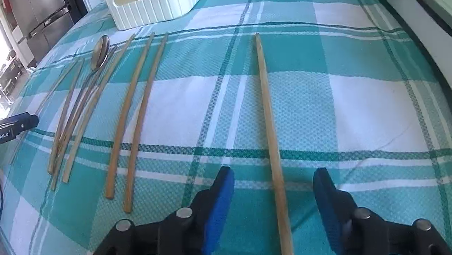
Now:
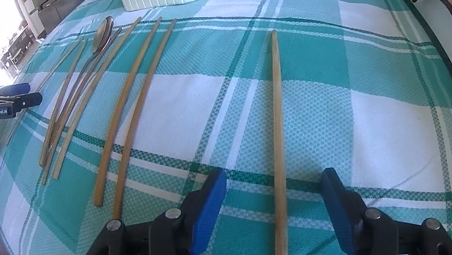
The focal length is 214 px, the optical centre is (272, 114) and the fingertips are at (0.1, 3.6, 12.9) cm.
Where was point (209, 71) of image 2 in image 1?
[203, 72]
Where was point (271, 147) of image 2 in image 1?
[264, 127]
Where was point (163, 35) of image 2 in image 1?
[158, 47]
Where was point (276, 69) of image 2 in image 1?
[262, 65]
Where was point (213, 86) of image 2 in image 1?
[208, 84]
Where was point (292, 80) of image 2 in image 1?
[276, 72]
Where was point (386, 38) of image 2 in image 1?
[359, 30]
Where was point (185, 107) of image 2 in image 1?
[184, 104]
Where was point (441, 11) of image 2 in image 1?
out of view
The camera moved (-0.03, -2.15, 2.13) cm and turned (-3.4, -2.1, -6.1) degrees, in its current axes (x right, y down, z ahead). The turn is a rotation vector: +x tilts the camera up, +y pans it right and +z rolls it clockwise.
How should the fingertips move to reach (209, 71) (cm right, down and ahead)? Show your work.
Same point in image 1: (203, 72)
Lens distortion: small
With the camera's turn undone = (203, 72) rotated by (3.4, 2.1, 6.1) degrees = (216, 52)
Shift in y = 52 - 71 = -19 px
Pixels from centre = 52 - 114 = -62 px
Depth = (focal length * move down - pixels from centre * move ahead) / shift = (214 * (-2.15) - (-62) * 2.13) / (-19) = (-460.1 - (-132.06)) / (-19) = -328.04 / (-19) = 17.3 cm
Right of the camera ≈ -5.3 cm
Down from the camera ≈ -3.7 cm
Offset = (right, down, depth) - fingertips = (-5.3, -3.7, 17.3) - (0.1, 3.6, 12.9) = (-5.4, -7.3, 4.4) cm
Between the fingers? no
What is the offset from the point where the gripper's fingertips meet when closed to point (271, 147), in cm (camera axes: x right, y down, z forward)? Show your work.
Same point in image 1: (264, 127)
Lens distortion: small
With the camera's turn undone = (264, 127) rotated by (3.4, 2.1, 6.1) degrees = (271, 114)
Shift in y = 114 - 147 = -33 px
Pixels from centre = 114 - 114 = 0 px
Depth = (focal length * move down - pixels from centre * move ahead) / shift = (214 * (-2.15) - 0 * 2.13) / (-33) = (-460.1 - 0) / (-33) = -460.1 / (-33) = 13.9 cm
Right of the camera = (x - centre x) * depth / focal length = (271 - 272) * 13.9 / 214 = -0.1 cm
Down from the camera = (y - centre y) * depth / focal length = (147 - 114) * 13.9 / 214 = 2.1 cm
Offset = (right, down, depth) - fingertips = (-0.1, 2.1, 13.9) - (0.1, 3.6, 12.9) = (-0.2, -1.5, 1.0) cm
Between the fingers? maybe
